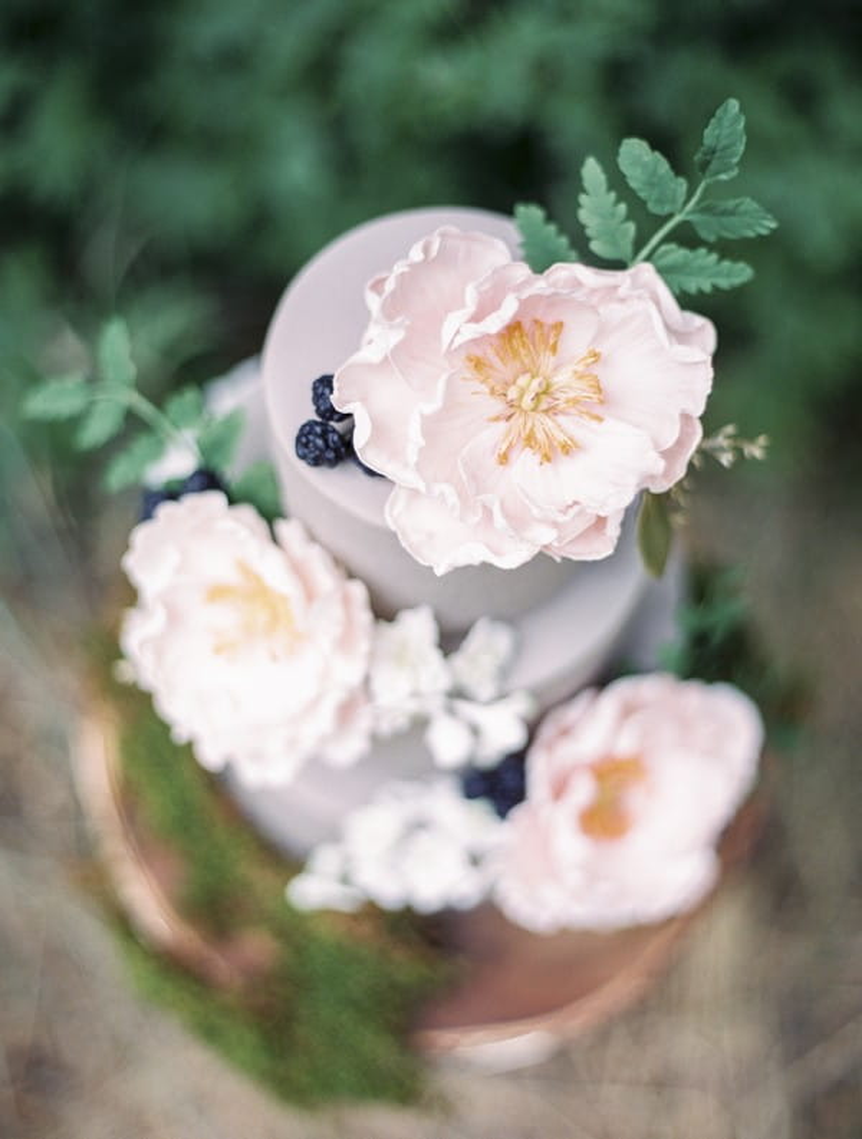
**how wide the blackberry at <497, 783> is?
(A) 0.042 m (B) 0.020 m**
B

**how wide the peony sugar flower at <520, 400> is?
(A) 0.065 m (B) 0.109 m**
B

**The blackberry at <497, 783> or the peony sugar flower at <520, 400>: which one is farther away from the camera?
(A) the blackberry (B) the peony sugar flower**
A

